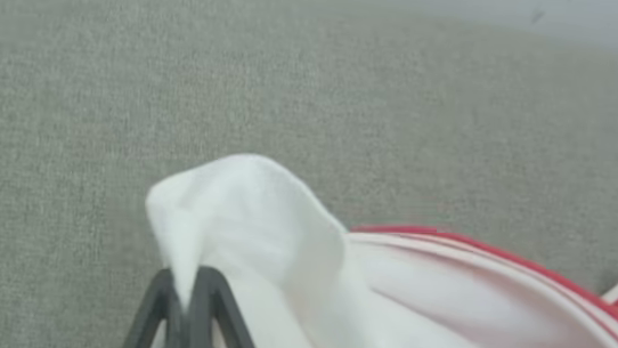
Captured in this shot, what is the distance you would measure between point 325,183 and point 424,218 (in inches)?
1.60

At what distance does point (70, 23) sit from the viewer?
22.3cm

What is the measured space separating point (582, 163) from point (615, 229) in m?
0.033

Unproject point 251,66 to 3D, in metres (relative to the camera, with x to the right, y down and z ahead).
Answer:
(-0.025, -0.045, 0.242)

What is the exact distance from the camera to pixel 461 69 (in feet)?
0.950

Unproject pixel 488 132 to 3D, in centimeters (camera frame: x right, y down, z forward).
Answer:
(7.6, -1.7, 27.0)

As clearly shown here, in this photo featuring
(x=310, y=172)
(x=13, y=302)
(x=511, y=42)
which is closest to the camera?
(x=13, y=302)

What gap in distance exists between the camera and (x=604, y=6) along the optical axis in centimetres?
51.3

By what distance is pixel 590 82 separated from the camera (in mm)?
323

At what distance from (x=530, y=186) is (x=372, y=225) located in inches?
3.21

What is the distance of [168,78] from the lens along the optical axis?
22.3cm

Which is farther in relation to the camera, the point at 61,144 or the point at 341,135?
the point at 341,135

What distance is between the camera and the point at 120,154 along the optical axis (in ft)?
0.642

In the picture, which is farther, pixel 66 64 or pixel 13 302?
pixel 66 64

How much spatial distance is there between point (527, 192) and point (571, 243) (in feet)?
0.086

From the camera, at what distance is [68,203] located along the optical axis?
17.8 centimetres

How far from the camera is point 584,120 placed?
30.1 centimetres

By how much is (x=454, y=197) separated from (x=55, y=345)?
0.535 feet

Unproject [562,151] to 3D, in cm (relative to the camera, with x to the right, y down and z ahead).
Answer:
(11.0, -0.9, 28.1)

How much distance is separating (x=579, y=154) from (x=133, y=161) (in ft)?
0.664

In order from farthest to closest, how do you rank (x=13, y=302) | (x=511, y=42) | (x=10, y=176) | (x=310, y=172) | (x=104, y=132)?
(x=511, y=42) → (x=310, y=172) → (x=104, y=132) → (x=10, y=176) → (x=13, y=302)

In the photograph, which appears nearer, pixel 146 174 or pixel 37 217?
pixel 37 217

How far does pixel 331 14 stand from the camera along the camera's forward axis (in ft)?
0.923
